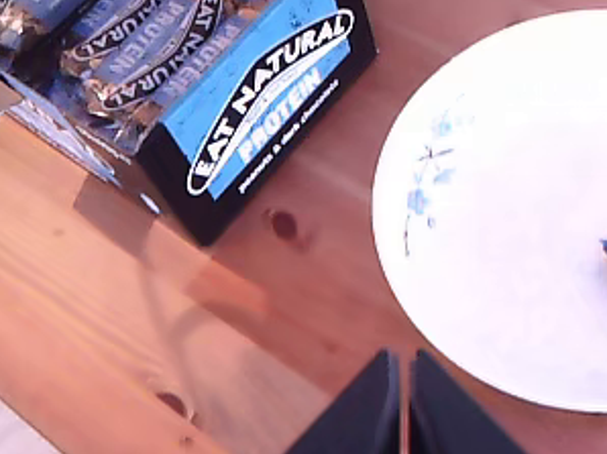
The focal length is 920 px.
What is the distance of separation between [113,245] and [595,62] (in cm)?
25.5

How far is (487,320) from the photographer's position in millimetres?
395

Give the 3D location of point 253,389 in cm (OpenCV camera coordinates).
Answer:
(-2.2, 7.2, 41.7)

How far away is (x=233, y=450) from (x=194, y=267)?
94 millimetres

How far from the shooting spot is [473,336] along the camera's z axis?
1.273 feet

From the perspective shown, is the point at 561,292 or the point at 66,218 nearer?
the point at 561,292

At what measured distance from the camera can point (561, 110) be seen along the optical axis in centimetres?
43.2

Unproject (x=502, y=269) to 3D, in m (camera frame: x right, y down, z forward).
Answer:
(0.088, 0.019, 0.405)

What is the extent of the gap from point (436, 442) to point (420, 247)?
1.022ft

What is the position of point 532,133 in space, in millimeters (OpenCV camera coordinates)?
(109, -45, 431)

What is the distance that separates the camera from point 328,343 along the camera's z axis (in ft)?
1.374

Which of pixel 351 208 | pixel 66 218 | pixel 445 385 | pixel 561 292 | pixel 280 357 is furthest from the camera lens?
pixel 66 218

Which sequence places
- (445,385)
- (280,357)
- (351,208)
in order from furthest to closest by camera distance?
(351,208), (280,357), (445,385)

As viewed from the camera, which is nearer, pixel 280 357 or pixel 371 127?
pixel 280 357

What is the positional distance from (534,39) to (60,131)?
0.228 m

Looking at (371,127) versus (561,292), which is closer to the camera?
(561,292)

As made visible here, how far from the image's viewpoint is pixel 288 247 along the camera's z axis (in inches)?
17.63

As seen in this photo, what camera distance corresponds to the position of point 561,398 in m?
0.349

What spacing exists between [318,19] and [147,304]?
0.159 metres

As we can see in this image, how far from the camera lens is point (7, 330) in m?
0.467

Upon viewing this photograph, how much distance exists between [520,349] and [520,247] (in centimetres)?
4.8

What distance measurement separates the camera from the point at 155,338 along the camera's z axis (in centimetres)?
44.3

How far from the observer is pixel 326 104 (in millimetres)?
467
